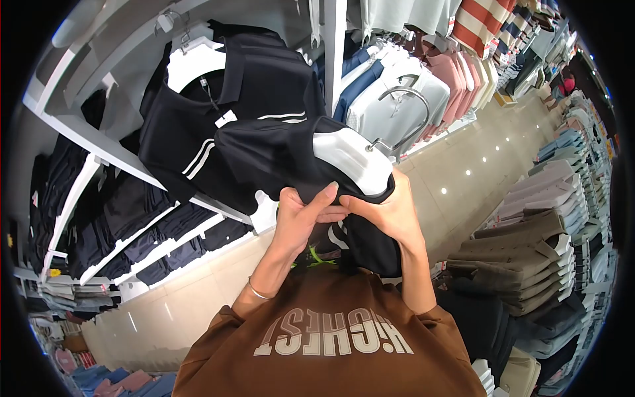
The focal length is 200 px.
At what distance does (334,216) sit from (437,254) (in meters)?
1.483

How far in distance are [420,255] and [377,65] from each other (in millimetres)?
572

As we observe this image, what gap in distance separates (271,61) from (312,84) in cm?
10.9

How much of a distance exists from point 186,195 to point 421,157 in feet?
5.619

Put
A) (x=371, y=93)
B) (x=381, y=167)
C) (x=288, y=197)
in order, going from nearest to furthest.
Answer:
(x=381, y=167) → (x=288, y=197) → (x=371, y=93)

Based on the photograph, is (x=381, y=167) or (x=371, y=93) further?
(x=371, y=93)

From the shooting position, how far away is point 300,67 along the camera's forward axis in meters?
0.345

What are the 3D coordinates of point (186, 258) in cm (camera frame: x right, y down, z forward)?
(-93.0, 39.8, 122.5)

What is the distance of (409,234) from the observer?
0.246 metres

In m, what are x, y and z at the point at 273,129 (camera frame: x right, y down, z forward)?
(-0.058, -0.105, 0.271)

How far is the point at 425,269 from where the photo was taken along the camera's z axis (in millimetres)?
267

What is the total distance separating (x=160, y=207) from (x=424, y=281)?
766mm

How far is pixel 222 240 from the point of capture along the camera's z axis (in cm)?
130.1

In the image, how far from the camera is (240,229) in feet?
4.231

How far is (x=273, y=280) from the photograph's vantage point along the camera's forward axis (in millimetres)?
296

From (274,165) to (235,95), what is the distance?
204 millimetres

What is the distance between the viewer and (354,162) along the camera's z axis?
0.243 m

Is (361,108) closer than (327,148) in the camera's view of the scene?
No

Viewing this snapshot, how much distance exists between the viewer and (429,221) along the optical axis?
1.457 metres

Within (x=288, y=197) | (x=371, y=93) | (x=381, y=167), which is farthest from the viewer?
(x=371, y=93)

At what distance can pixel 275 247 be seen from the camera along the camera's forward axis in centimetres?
26.9

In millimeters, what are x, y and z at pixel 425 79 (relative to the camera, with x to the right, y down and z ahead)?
(377, -422, 516)
